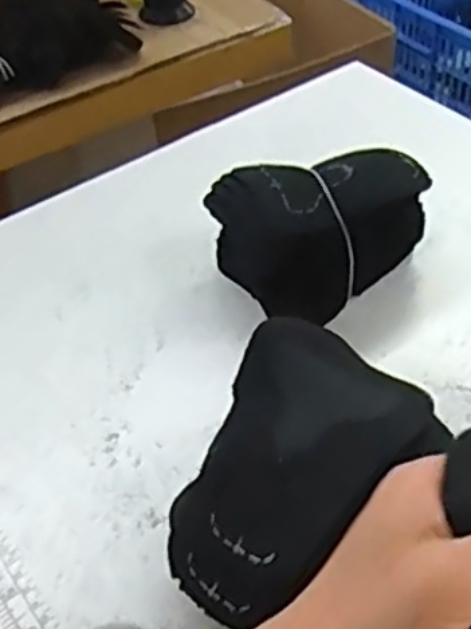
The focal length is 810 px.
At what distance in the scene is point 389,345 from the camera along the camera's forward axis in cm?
53.9

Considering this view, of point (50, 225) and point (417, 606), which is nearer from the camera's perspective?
point (417, 606)

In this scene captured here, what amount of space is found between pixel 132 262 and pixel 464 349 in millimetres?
248

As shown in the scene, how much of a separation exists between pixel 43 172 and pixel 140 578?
1.572 ft

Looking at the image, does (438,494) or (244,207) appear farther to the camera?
(244,207)

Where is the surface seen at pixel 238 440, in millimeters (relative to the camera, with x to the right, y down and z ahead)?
(2, 64, 419)

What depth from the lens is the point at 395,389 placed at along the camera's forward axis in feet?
1.365

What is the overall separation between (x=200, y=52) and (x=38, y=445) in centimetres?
48.0

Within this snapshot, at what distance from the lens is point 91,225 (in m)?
0.631

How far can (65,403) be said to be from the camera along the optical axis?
523 millimetres

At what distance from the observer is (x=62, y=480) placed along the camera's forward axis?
0.484 metres

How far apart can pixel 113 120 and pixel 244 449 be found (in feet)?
1.611

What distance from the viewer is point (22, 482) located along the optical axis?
486mm

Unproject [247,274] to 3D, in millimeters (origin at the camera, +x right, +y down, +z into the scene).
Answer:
(9, -28, 557)

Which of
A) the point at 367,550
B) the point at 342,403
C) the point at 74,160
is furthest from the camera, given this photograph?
the point at 74,160

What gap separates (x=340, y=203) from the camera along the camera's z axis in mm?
530

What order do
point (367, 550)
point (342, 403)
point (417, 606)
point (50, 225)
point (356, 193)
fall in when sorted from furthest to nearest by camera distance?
point (50, 225)
point (356, 193)
point (342, 403)
point (367, 550)
point (417, 606)

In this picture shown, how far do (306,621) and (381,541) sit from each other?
3.3cm

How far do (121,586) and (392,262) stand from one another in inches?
11.27

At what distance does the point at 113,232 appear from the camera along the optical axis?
62.4 cm

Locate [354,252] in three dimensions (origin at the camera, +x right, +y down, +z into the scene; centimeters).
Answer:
(8.2, -4.2, 54.8)

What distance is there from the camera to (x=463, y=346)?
53.7 centimetres

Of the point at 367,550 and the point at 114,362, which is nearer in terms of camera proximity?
the point at 367,550
